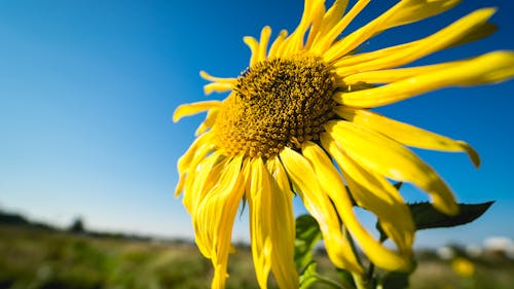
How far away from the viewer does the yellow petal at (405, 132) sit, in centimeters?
19.1 centimeters.
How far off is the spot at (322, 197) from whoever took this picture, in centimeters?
20.1 centimeters.
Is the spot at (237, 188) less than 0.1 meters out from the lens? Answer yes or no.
No.
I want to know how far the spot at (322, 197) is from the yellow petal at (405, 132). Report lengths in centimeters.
4.6 centimeters.
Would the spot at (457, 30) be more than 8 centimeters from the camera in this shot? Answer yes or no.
Yes.
